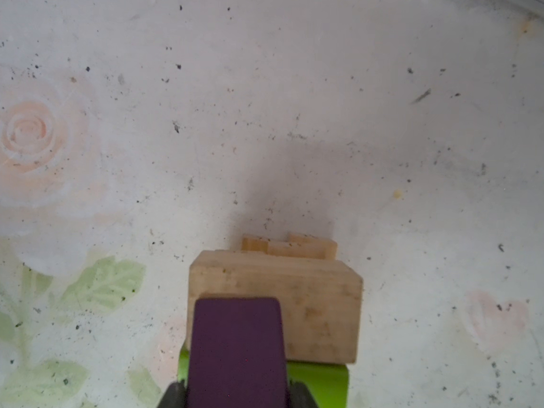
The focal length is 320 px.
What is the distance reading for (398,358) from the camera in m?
0.189

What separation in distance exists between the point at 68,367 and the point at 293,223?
0.158 meters

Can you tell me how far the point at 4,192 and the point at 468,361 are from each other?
283mm

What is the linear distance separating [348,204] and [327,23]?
0.300 ft

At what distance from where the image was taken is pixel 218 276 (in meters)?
0.107

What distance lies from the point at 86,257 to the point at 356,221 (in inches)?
6.15

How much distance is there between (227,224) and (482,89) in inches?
5.99

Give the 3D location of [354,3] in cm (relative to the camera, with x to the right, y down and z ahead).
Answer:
(4.2, -9.9, 17.9)

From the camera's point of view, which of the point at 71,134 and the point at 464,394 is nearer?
the point at 71,134

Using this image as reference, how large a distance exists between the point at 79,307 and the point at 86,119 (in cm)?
10.3

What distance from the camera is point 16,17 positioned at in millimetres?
168

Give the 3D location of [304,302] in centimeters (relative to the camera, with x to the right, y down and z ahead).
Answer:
(1.0, 3.2, 11.0)

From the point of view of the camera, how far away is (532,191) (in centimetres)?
18.9

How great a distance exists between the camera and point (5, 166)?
171mm

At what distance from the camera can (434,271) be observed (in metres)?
0.188

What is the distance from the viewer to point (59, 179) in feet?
0.567

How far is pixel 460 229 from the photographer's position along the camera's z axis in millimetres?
188

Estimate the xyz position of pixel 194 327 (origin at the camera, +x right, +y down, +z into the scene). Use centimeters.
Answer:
(-2.3, 3.4, 9.1)

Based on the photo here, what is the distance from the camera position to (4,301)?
0.570ft
